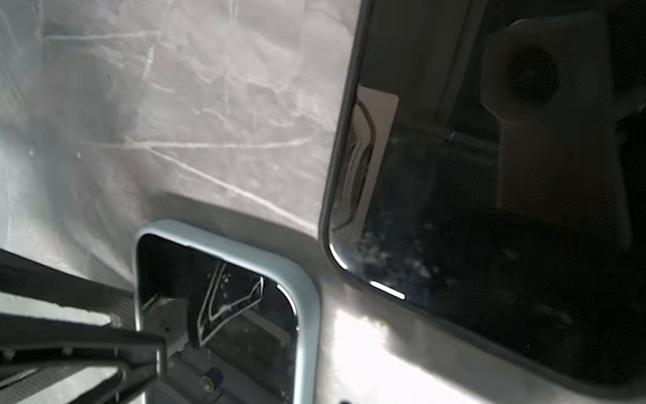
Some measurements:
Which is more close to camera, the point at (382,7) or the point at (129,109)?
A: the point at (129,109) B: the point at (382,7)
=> B
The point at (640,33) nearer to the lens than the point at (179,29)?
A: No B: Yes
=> B
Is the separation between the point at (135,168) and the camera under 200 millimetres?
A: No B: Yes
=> B
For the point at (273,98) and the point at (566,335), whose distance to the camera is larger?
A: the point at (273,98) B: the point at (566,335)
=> A
